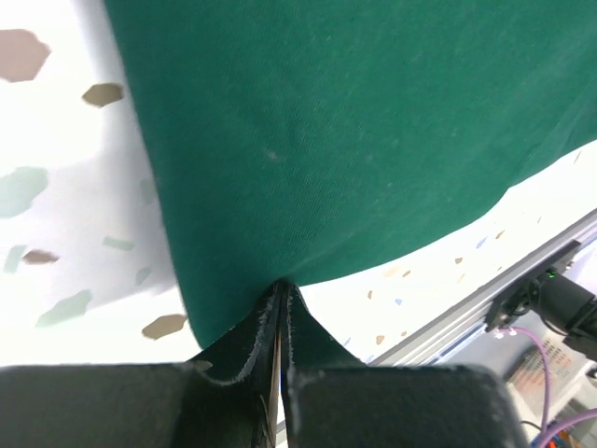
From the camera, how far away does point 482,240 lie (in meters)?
0.323

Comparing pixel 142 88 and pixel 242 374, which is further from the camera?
pixel 142 88

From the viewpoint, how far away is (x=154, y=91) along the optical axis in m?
0.099

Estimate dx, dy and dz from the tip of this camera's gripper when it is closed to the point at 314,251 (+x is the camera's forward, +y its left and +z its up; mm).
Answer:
(0, -12, 14)

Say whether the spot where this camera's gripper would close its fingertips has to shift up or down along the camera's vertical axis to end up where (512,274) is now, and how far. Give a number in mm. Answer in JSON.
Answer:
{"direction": "down", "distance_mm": 34}

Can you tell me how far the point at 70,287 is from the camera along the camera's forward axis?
0.125 m

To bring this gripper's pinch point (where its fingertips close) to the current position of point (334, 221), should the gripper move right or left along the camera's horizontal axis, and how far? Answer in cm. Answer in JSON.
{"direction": "right", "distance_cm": 2.0}

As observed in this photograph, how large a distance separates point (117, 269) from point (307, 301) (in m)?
0.112

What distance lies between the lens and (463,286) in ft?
1.180

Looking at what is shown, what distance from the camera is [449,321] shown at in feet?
1.305

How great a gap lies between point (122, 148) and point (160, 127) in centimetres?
1.5

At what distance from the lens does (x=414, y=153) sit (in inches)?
5.75

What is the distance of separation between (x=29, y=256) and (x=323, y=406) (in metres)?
0.116

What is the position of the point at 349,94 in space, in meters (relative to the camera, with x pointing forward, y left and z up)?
(0.118, -0.015, 0.043)

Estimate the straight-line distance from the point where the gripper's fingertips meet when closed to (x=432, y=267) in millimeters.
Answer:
182

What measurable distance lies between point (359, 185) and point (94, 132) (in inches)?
3.53

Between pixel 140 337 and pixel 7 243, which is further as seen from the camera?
pixel 140 337

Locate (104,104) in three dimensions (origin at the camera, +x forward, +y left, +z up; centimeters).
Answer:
(10.1, 5.6, 3.5)

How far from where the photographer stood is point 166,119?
0.104 m

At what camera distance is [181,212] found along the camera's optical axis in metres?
0.120

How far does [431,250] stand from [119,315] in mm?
214

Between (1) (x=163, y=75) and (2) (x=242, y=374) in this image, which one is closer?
(2) (x=242, y=374)

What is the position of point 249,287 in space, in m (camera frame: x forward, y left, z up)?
(0.144, 0.022, -0.024)

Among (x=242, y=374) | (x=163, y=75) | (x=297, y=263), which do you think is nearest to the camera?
(x=242, y=374)

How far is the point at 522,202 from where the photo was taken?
330 mm

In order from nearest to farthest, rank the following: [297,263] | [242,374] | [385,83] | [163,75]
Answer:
[242,374] → [163,75] → [385,83] → [297,263]
